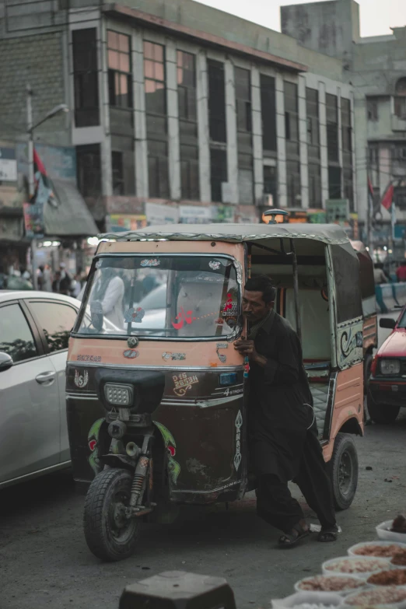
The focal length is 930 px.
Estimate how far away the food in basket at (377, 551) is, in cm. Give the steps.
Edge pixels: (348, 551), (405, 550)
True size ~ 31.8 cm
Size in the image = sqrt((405 - 348)**2 + (551 - 550)**2) = 57 px
Distance = focal length * true size / size in the image = 930 * 31.8 / 57 = 518.8 cm
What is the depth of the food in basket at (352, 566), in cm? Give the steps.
Edge pixels: (322, 565), (390, 565)
True size ~ 35.9 cm
Size in the image = 390 - 322 = 68 px
Distance = focal length * true size / size in the image = 930 * 35.9 / 68 = 491.0 cm
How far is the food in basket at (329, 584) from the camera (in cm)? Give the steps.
Edge pixels: (297, 582), (365, 584)
True size ~ 33.0 cm
Size in the image = sqrt((365 - 297)**2 + (584 - 582)**2) = 68 px
Distance = focal length * true size / size in the image = 930 * 33.0 / 68 = 451.3 cm
